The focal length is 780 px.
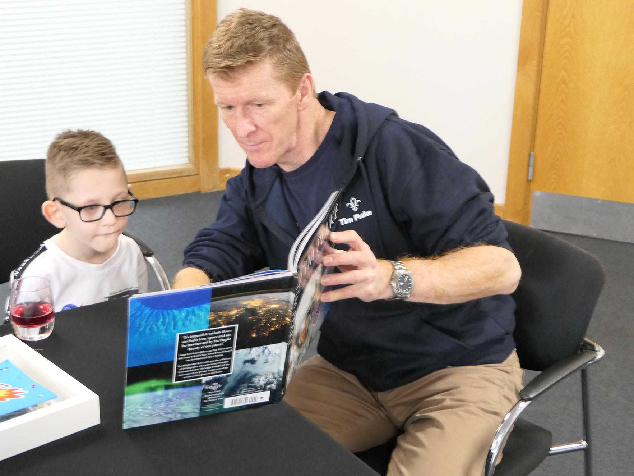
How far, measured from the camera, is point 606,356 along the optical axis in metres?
3.07

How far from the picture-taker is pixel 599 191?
422cm

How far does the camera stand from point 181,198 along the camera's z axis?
474cm

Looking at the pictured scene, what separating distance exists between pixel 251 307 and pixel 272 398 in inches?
7.2

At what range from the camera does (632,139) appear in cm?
406

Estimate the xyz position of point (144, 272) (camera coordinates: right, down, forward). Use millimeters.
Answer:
(-457, 91, 2061)

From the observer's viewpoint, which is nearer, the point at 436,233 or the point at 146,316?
the point at 146,316

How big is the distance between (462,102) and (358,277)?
3.11 metres

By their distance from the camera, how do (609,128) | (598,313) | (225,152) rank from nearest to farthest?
(598,313) < (609,128) < (225,152)

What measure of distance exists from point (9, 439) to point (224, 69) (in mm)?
791

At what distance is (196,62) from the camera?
4649 millimetres

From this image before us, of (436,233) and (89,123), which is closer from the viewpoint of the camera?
(436,233)

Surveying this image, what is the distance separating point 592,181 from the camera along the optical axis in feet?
13.8

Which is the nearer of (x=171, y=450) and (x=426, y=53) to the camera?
(x=171, y=450)

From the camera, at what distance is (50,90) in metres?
4.22

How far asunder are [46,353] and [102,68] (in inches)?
131

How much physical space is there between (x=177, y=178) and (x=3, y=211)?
275cm

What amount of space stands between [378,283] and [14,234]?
116 cm

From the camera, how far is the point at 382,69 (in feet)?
14.4

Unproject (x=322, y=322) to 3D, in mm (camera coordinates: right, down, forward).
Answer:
(10, 176, 1618)

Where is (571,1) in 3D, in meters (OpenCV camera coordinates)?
(1.29, -1.20, 3.96)

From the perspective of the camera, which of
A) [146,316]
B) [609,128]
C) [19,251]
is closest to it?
[146,316]

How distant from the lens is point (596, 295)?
161 centimetres
